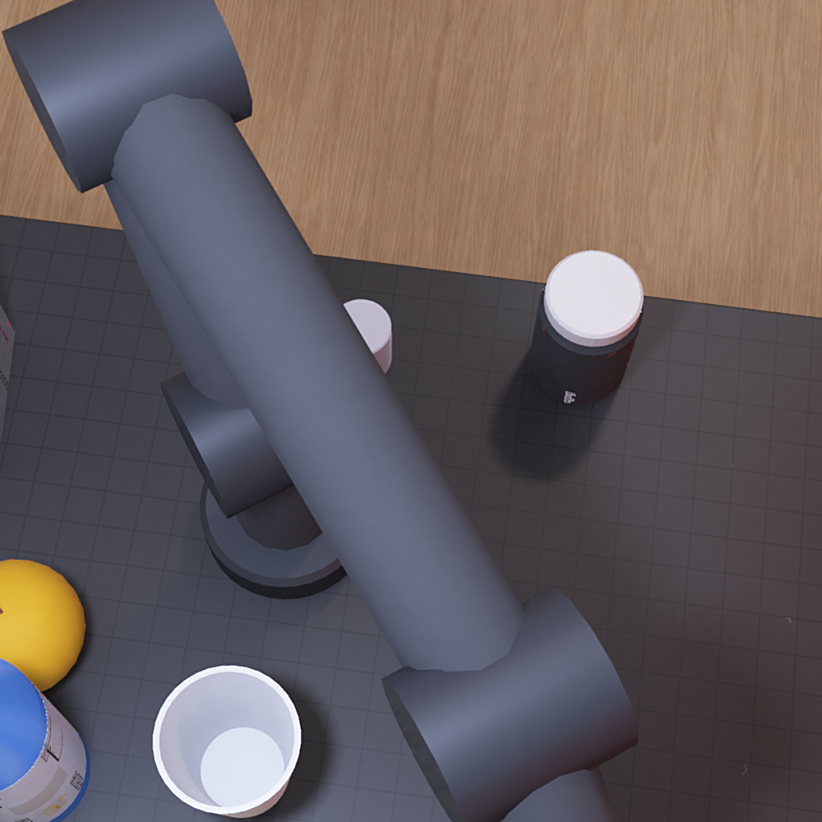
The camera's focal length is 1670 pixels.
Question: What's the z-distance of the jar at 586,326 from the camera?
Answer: ~95 centimetres

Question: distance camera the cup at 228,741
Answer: ~95 centimetres

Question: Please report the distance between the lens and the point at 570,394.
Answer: ~102 centimetres

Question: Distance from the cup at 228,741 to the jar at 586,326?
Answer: ~31 centimetres

